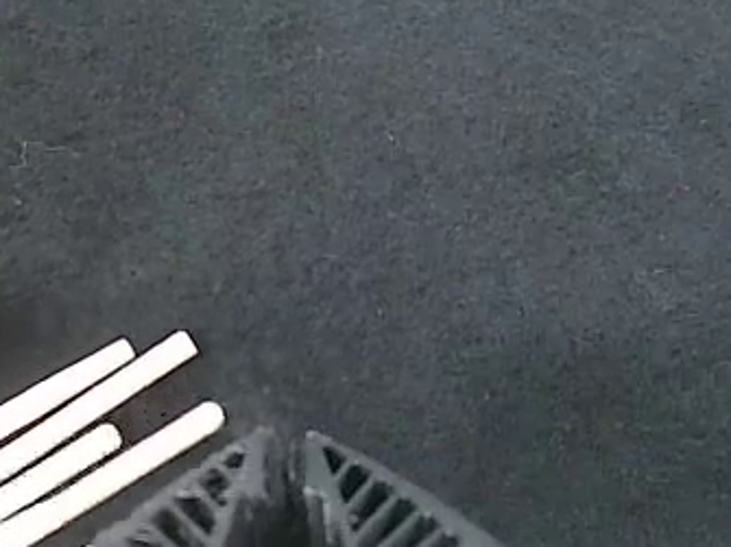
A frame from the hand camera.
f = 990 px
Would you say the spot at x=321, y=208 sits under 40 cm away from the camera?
yes
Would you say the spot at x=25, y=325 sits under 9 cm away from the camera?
no
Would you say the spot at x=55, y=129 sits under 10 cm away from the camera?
no
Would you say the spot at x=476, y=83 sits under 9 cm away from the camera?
no
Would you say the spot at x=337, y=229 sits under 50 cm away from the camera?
yes
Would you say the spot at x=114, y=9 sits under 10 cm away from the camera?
no
